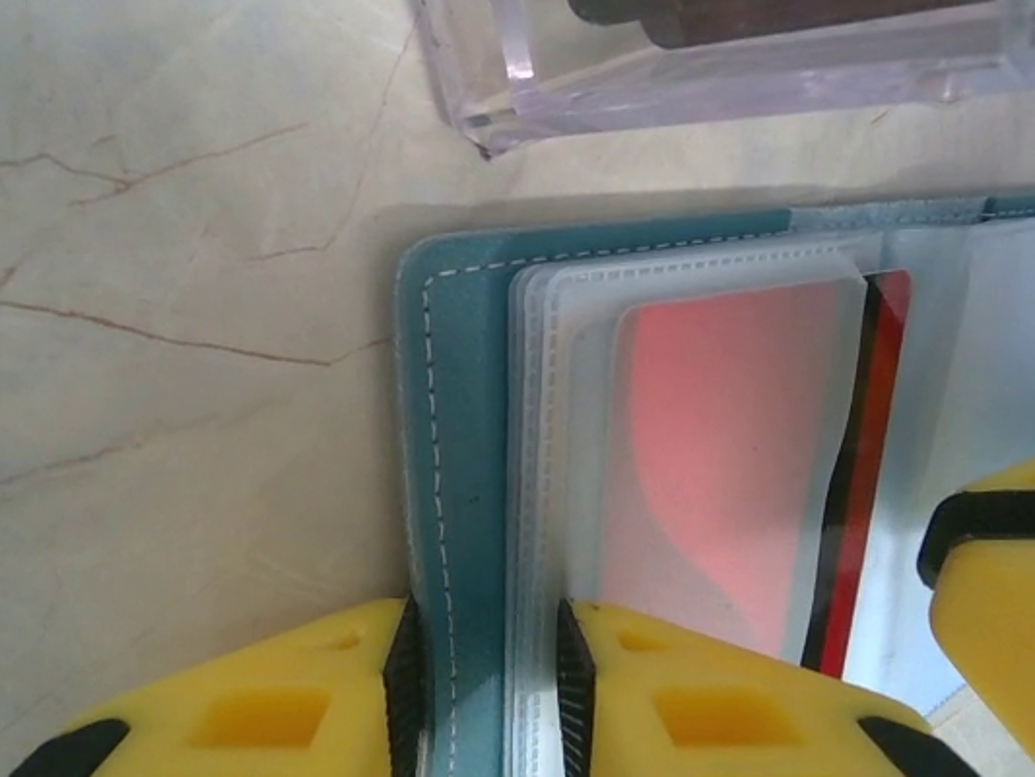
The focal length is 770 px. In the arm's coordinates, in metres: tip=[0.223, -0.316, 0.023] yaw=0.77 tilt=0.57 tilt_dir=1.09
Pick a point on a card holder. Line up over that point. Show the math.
Card holder: at (468, 467)
Spot straight below the gripper: (490, 640)
Offset right in the image ≈ -0.002 m
Offset up in the image ≈ 0.023 m
Image right, in the arm's axes = (cos(yaw), sin(yaw)) = (cos(0.77), sin(0.77)) = (0.718, 0.696)
Image up, in the arm's axes = (-sin(yaw), cos(yaw)) = (-0.696, 0.718)
Move = offset right × image right + offset up × image up = -0.002 × (0.718, 0.696) + 0.023 × (-0.696, 0.718) = (-0.017, 0.015) m
Goal = tip + move = (0.223, -0.316) + (-0.017, 0.015) = (0.206, -0.301) m
Length of the move = √((-0.017)² + 0.015²) = 0.023 m
Already lined up (within 0.02 m)? 0.023 ≥ 0.02, so no
